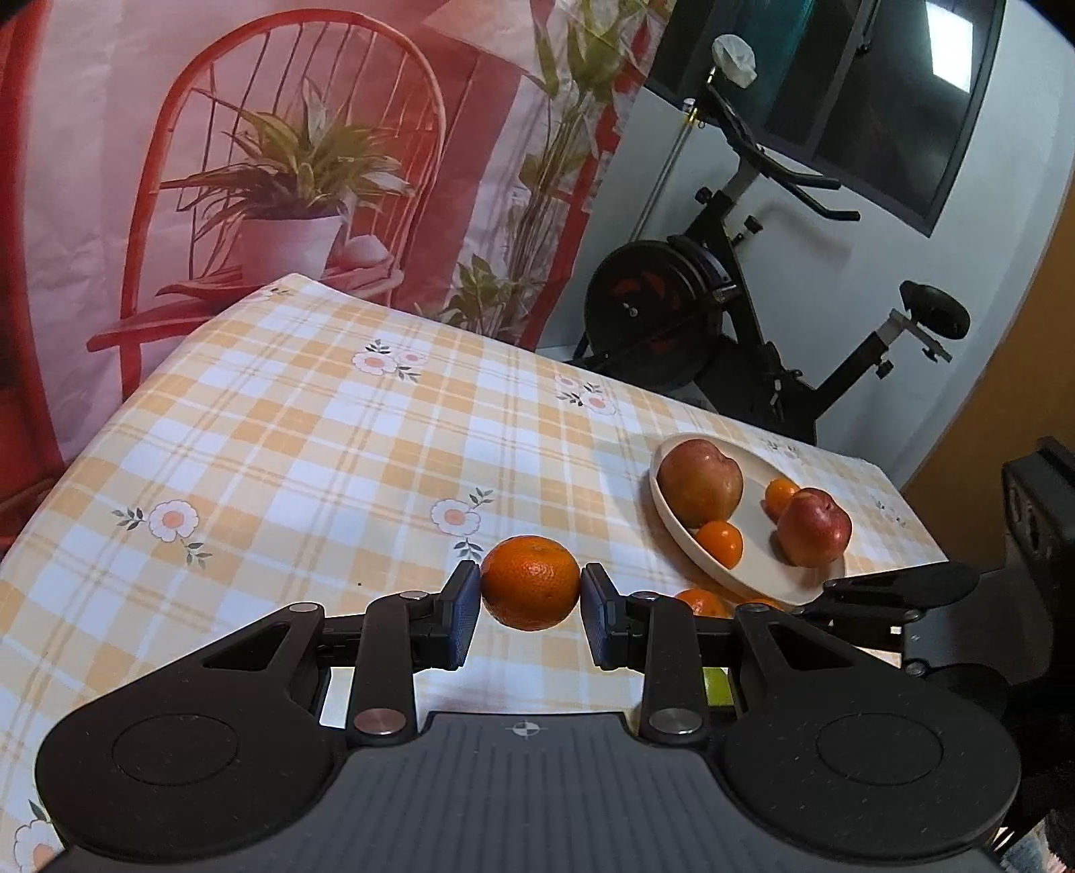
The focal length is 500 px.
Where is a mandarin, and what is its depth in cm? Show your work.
Position in the image: (529, 581)
Edge pixels: (530, 536), (530, 631)
Size in pixels = 631 - 536 = 95 px
True size ≈ 3.0 cm
Distance = focal length · true size / size in pixels = 500 · 3.0 / 95 = 15.8 cm
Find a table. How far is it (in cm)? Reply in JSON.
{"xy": [303, 437], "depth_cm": 30.9}
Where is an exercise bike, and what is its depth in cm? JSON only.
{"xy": [740, 323], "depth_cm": 127.7}
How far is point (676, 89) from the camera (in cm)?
141.8
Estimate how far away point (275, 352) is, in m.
0.374
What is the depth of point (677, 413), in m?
0.539
